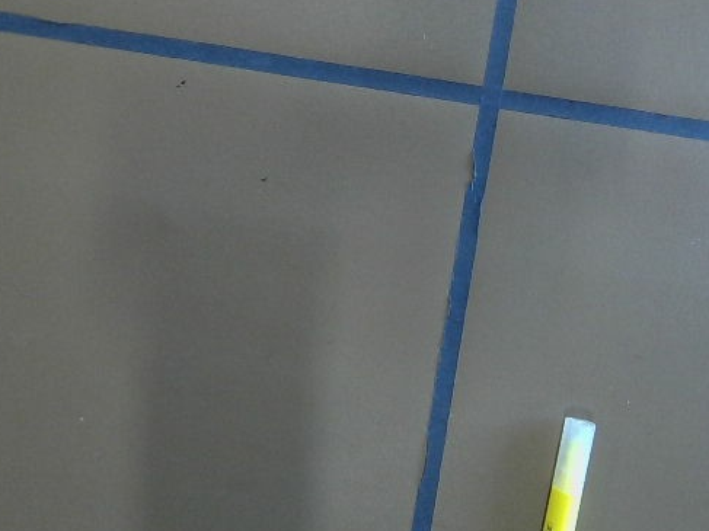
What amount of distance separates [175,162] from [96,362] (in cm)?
11.3

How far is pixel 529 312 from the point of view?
1.138 ft

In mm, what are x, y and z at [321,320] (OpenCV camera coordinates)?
(-17, 29, 354)

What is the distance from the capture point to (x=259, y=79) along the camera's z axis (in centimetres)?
34.8

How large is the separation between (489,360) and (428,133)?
0.123 m

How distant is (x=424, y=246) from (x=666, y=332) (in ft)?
0.439

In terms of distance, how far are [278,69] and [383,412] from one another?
18.7 cm

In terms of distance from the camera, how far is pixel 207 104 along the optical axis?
0.351 meters

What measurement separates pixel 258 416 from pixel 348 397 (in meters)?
0.048

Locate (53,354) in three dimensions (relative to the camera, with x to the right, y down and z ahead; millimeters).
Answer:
(-157, 46, 364)

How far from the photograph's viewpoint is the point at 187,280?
35.7 centimetres

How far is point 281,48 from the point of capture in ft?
1.137

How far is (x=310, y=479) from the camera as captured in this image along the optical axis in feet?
1.182

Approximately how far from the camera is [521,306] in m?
0.347

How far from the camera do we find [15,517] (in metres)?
0.371

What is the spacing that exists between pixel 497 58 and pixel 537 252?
103 mm

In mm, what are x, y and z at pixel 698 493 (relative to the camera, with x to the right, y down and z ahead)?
(180, 120, 347)

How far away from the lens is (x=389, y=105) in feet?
1.131
